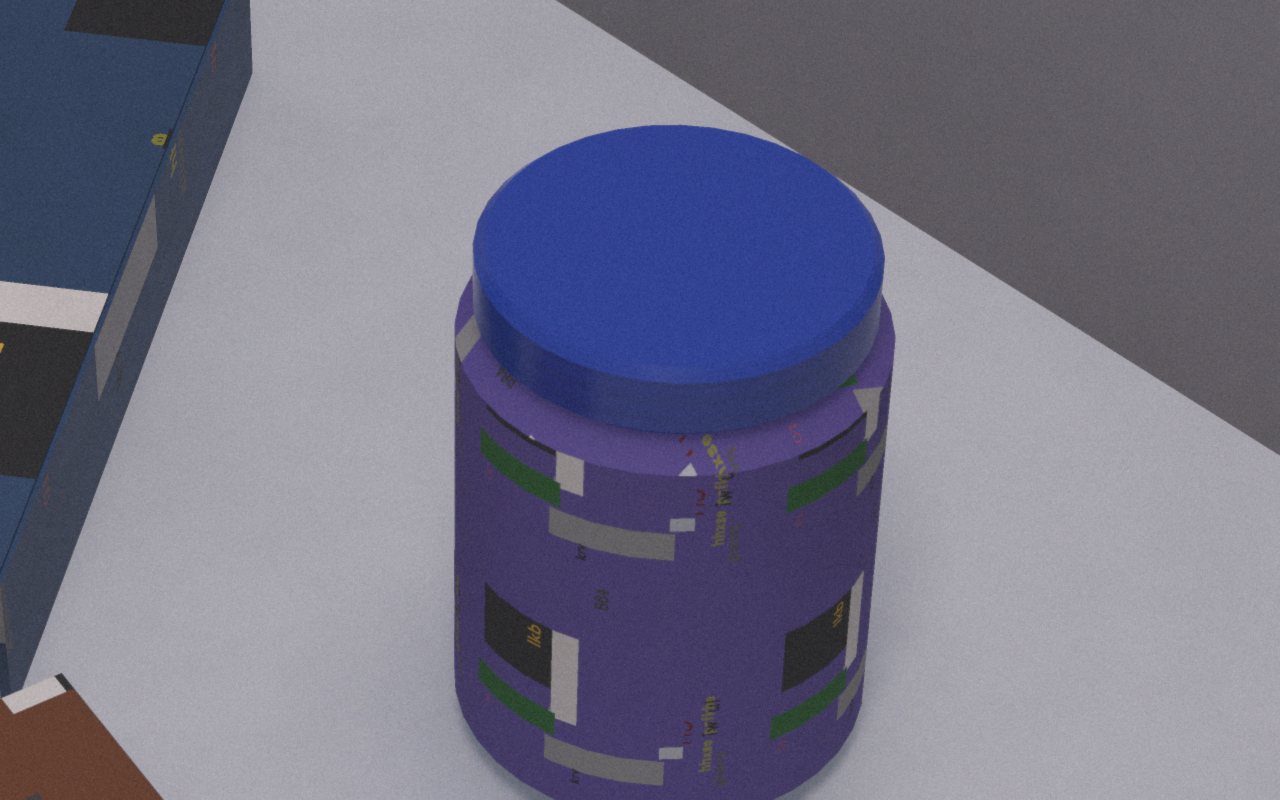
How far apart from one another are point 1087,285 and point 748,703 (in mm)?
421

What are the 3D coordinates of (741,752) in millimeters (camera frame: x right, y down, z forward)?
(19, 64, 740)

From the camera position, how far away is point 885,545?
816 mm

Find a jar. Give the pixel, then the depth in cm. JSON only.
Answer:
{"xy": [668, 466], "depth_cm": 69.3}

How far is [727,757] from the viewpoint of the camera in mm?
740

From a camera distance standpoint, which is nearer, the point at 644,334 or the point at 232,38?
the point at 644,334

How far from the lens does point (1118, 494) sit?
83.0cm

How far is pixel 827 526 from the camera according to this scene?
71.6 cm

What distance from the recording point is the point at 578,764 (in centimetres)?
74.3

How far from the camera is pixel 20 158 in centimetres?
84.9

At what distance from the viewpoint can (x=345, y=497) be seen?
0.822 metres

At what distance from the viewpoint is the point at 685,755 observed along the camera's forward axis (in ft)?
2.419

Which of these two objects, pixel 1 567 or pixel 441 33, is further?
pixel 441 33

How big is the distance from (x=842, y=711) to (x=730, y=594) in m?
0.054

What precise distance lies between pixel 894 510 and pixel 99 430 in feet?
0.530

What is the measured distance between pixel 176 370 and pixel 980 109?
0.348 meters

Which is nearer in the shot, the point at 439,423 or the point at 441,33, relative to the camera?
the point at 439,423

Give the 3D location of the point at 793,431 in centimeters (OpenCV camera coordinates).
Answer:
(2.6, 0.5, 69.8)
